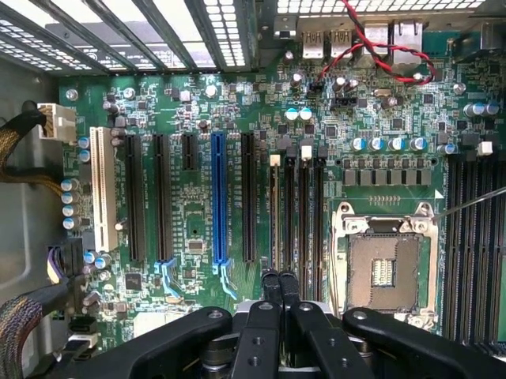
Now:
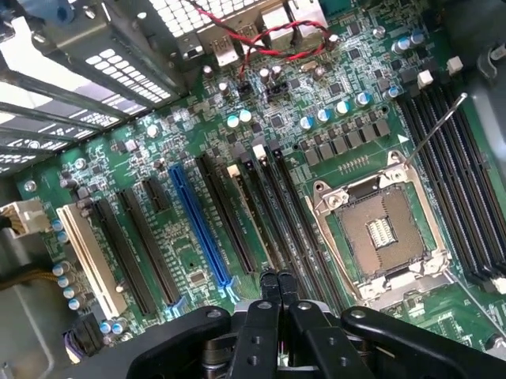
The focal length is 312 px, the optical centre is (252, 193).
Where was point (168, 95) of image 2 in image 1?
[243, 63]
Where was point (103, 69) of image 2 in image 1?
[212, 13]
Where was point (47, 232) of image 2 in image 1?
[70, 145]
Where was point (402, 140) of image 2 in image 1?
[437, 196]
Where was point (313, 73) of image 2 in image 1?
[383, 101]
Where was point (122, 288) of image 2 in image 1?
[121, 227]
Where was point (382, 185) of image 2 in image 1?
[402, 230]
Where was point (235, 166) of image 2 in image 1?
[278, 156]
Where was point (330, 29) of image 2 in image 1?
[418, 67]
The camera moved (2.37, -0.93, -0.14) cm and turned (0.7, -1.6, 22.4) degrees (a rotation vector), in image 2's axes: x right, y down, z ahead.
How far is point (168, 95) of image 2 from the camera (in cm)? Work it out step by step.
In image 1: (243, 63)
Lens distortion: small
Corrected for the turn = (243, 63) rotated by (-0.7, 1.6, -22.4) degrees = (204, 79)
Parallax in x = 204 − 168 = 36 px
Pixels from centre = 204 − 252 = -48 px
Depth = (focal length × move right − pixels from centre × move ahead) / parallax = (312 × 2.37 − (-48) × (-0.14)) / 36 = (739.44 − 6.72) / 36 = 732.72 / 36 = 20.4 cm
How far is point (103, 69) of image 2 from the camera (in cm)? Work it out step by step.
In image 1: (212, 13)
Lens distortion: small
Corrected for the turn = (212, 13) rotated by (-0.7, 1.6, -22.4) degrees = (157, 46)
Parallax in x = 157 − 103 = 54 px
Pixels from centre = 157 − 252 = -95 px
Depth = (focal length × move right − pixels from centre × move ahead) / parallax = (312 × 2.37 − (-95) × (-0.14)) / 54 = (739.44 − 13.3) / 54 = 726.14 / 54 = 13.4 cm
